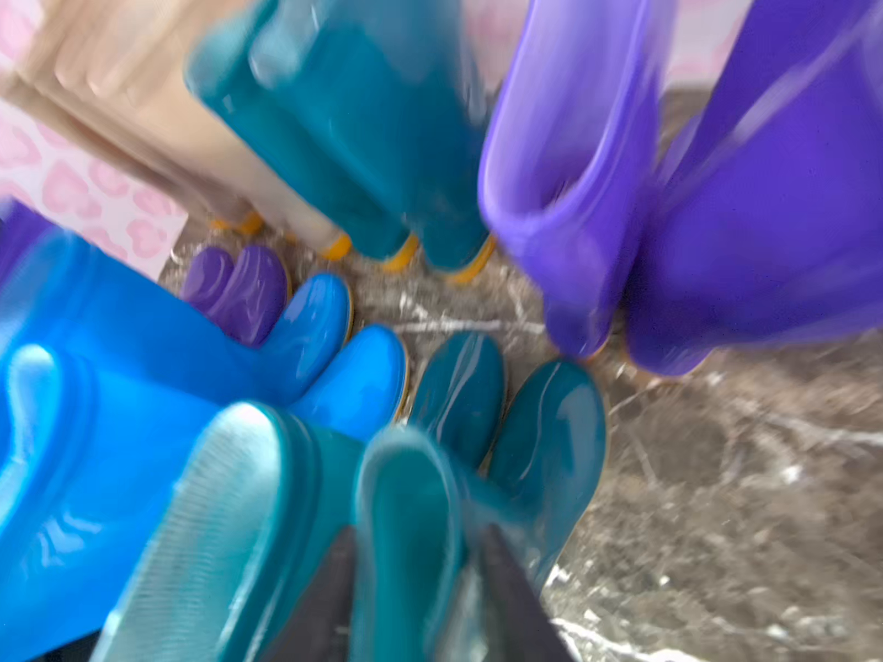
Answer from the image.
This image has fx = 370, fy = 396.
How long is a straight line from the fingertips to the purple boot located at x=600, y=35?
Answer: about 15.6 cm
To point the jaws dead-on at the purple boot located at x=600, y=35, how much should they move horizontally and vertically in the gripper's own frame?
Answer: 6.0 cm right, 11.5 cm up
